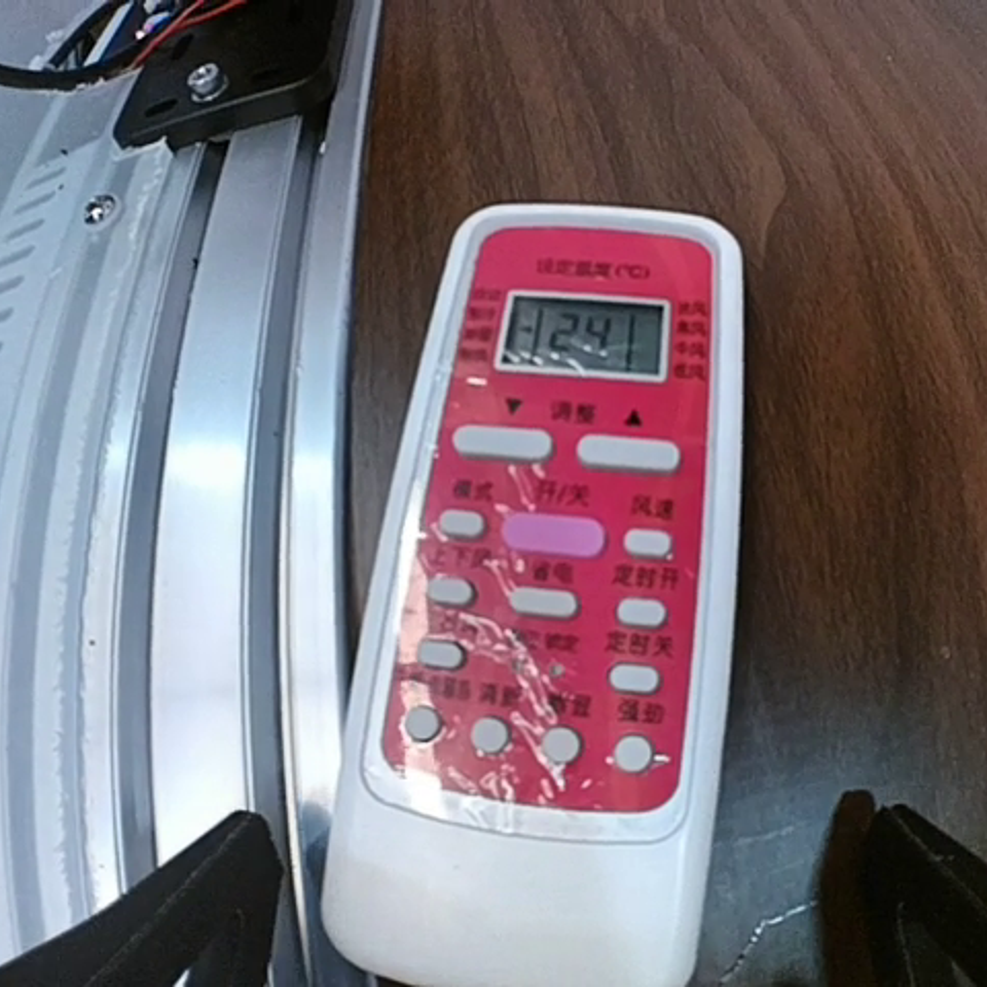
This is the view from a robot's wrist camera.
What is the remote seen at (523, 827)'s position relative to the fingertips, in the tool frame? I need it in cm. Left 0.6cm; up 1.1cm; back 0.2cm.
